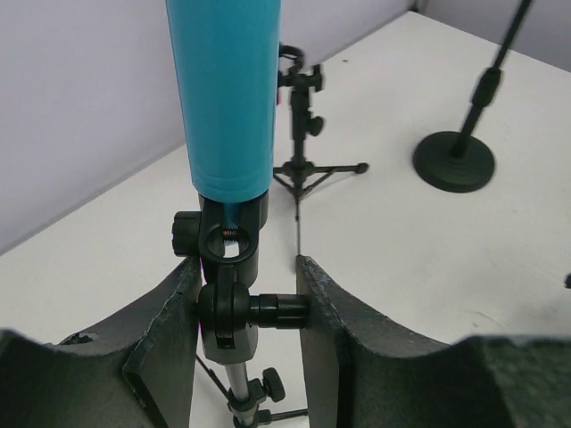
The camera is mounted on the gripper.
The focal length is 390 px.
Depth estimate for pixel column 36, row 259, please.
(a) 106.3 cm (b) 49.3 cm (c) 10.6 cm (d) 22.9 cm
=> b
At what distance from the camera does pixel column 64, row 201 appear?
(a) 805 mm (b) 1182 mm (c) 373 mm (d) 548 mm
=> d
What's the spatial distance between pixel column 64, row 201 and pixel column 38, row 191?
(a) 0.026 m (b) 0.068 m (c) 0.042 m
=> c
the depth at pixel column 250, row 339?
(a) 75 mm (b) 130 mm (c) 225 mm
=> b
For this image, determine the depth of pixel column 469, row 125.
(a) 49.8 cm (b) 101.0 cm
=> a
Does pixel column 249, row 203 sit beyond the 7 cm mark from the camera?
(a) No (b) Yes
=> b
